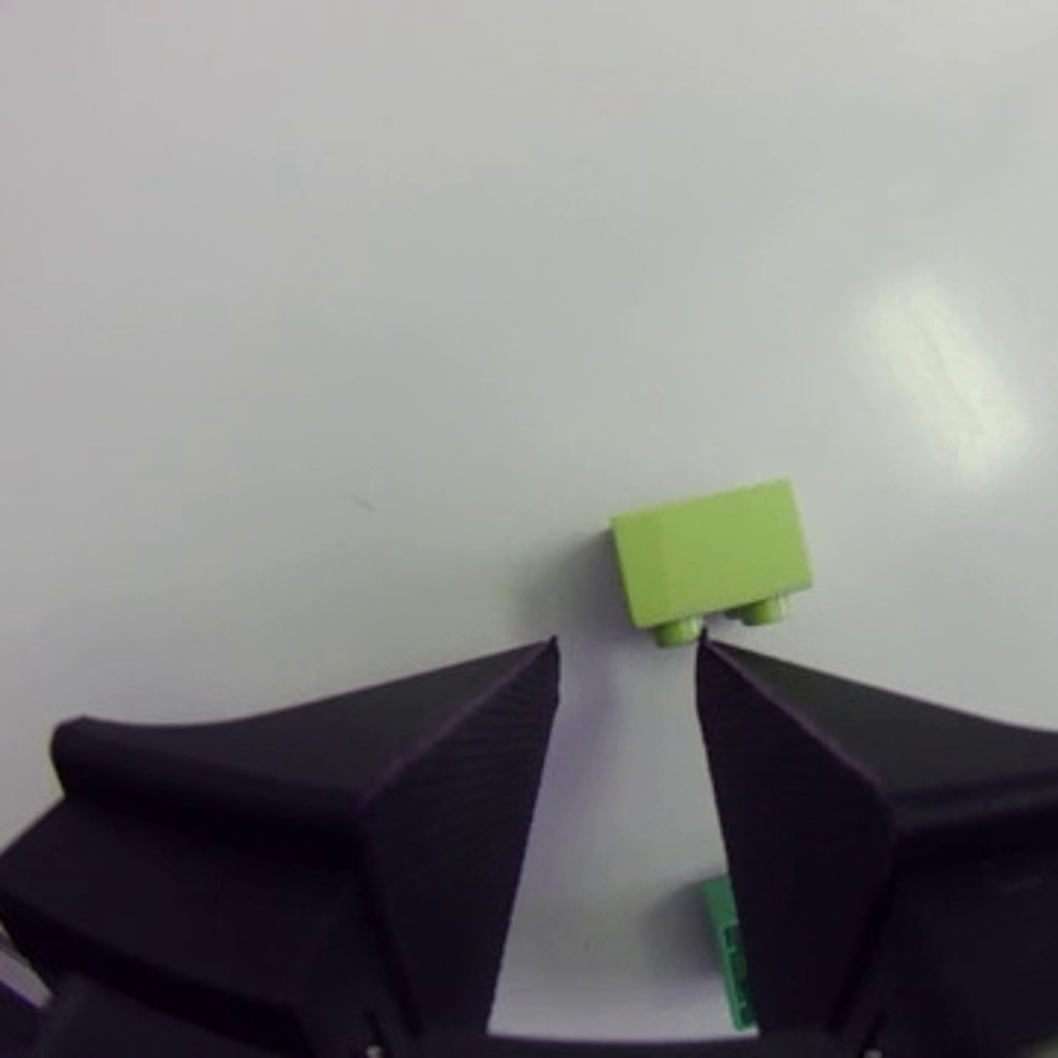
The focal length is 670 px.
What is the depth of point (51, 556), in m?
0.134
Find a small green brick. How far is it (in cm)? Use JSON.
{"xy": [715, 553], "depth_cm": 10.7}
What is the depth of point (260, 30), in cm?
15.7
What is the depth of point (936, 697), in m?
0.137
